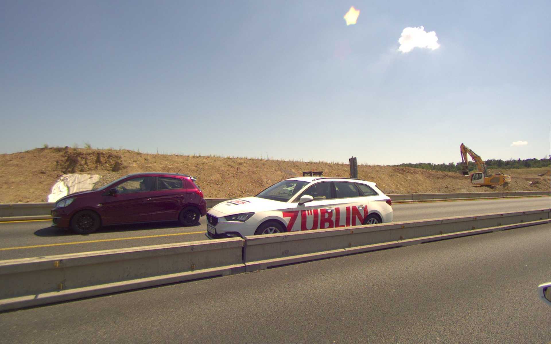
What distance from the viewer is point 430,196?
18.6 meters

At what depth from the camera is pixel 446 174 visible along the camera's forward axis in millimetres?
70242

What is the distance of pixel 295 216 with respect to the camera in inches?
217

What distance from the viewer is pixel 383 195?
687cm

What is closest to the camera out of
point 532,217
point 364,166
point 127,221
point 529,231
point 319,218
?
point 319,218

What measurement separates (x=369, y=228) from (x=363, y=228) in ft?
0.87

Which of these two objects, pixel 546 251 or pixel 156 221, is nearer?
pixel 546 251

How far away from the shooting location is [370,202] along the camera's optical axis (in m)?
6.50

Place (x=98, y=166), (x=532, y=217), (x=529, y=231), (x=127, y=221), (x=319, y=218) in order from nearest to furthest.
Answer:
(x=319, y=218), (x=127, y=221), (x=529, y=231), (x=532, y=217), (x=98, y=166)

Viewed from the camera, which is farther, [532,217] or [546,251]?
[532,217]

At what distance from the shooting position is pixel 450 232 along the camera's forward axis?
7.12 m

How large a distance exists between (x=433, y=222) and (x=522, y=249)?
1699 mm

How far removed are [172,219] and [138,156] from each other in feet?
107

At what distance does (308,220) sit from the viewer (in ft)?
18.6

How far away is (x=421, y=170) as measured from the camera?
216 ft

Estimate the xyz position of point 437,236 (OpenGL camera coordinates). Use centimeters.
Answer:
(391, -147, -689)

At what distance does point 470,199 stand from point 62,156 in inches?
1715

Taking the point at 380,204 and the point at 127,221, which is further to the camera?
the point at 127,221

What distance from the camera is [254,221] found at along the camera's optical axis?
544 centimetres

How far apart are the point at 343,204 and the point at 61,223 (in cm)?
749

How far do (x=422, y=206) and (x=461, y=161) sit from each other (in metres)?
44.2

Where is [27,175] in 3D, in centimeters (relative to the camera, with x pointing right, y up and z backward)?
(-2949, -15, -3331)

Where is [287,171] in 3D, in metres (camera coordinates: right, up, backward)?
(1.54, 0.44, -46.10)
